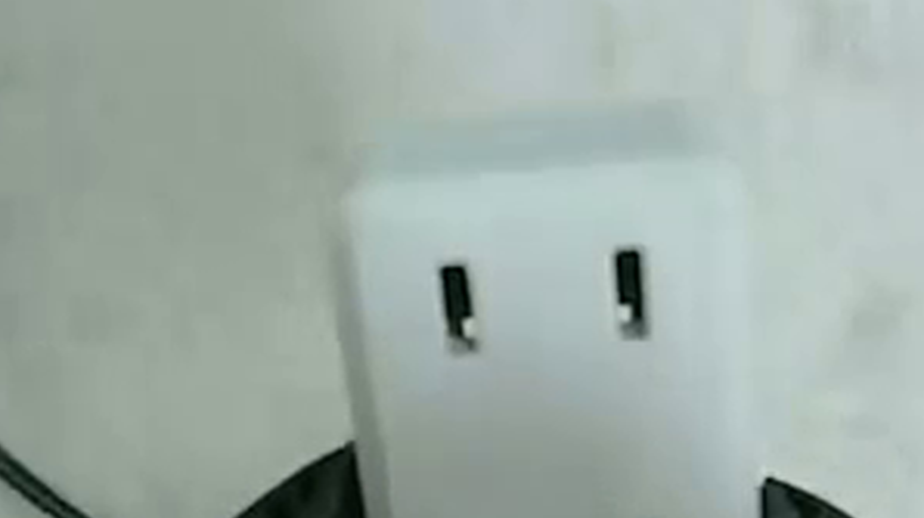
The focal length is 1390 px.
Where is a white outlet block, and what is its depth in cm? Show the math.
Position in the image: (550, 438)
Edge pixels: (359, 463), (754, 434)
Apparent size = sqrt((754 - 359)^2 + (463 - 434)^2) = 396 px
Physical size: about 3.3 cm
Distance from the camera = focal length * physical size / apparent size = 1390 * 3.3 / 396 = 11.6 cm
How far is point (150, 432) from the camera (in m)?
0.23
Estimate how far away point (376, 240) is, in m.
0.11
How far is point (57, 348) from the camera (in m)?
0.23
